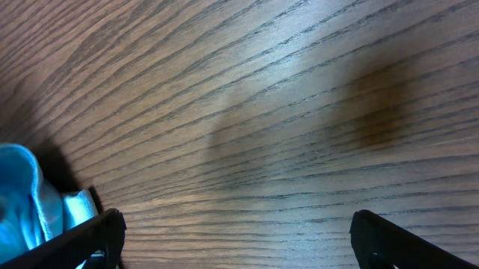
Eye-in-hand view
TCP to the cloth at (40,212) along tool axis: 6.4 cm
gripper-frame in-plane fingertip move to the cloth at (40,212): 14.5 cm to the left, then 5.6 cm down
